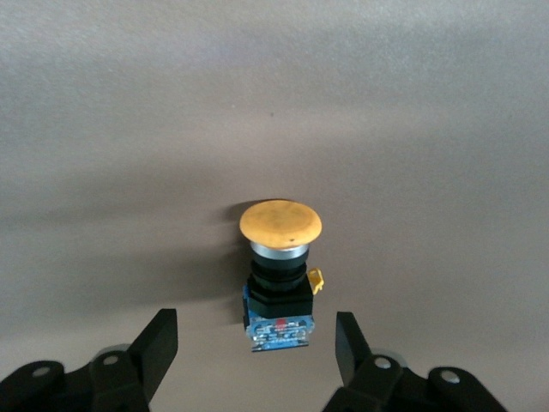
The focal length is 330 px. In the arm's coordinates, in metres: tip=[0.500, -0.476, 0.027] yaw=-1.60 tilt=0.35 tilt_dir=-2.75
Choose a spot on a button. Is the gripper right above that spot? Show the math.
Button: pixel (278, 275)
Where the gripper would land: (254, 324)
Offset right in the picture ≈ 0.013 m
Offset up in the picture ≈ 0.029 m
Picture right, in the arm's axes = (cos(yaw), sin(yaw)) = (cos(-1.60), sin(-1.60)) = (-0.029, -1.000)
Picture up, in the arm's axes = (-sin(yaw), cos(yaw)) = (1.000, -0.029)
Move = offset right · picture right + offset up · picture up = 0.013 · (-0.029, -1.000) + 0.029 · (1.000, -0.029) = (0.029, -0.014) m
Goal = tip + move = (0.500, -0.476) + (0.029, -0.014) = (0.529, -0.490) m
Distance to move = √(0.029² + (-0.014)²) = 0.032 m
Lined up (within 0.02 m)? 0.032 ≥ 0.02, so no
